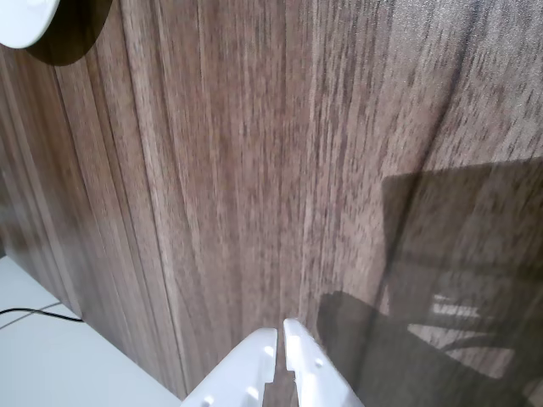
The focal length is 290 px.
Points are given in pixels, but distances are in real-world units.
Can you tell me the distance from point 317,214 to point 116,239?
0.18 meters

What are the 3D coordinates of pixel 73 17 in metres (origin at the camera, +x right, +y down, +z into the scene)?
(-0.103, -0.121, 0.173)

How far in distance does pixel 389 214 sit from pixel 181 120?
107 millimetres

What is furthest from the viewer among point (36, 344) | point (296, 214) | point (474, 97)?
point (36, 344)

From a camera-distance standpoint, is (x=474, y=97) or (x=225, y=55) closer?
(x=474, y=97)

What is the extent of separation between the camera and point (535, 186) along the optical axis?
3.08 inches

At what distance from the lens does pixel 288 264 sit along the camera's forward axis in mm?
141

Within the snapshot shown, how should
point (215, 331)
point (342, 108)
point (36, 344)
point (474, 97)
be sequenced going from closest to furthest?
1. point (474, 97)
2. point (342, 108)
3. point (215, 331)
4. point (36, 344)

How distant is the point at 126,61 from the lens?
0.16m

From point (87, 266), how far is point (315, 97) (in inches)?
11.25

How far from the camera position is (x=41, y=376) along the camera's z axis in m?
0.33

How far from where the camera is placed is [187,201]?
6.67 inches

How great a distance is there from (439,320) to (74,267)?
13.46 inches

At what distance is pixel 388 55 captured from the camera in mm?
88

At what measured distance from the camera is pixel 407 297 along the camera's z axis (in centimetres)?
11.1

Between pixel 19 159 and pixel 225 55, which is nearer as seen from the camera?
pixel 225 55

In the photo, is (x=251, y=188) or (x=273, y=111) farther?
(x=251, y=188)

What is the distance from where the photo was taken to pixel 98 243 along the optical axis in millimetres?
266

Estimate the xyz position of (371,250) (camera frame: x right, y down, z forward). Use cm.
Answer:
(4.8, 1.1, 11.4)

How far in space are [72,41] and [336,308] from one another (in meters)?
0.22

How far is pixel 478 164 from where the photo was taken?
0.09 m

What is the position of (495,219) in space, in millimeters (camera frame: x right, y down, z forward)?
(73, -1, 86)

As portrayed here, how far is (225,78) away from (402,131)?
0.243 ft
